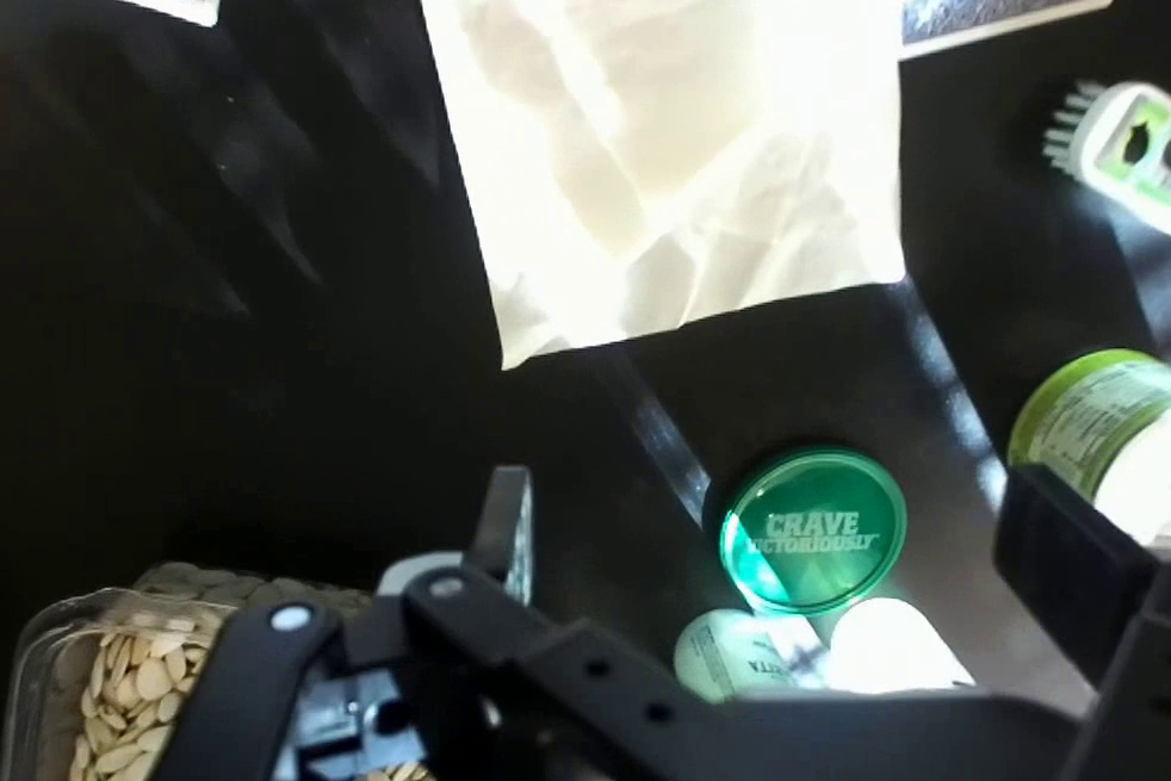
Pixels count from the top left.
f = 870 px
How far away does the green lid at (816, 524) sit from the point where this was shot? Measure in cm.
39.6 cm.
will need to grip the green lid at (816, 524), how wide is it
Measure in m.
0.085 m.
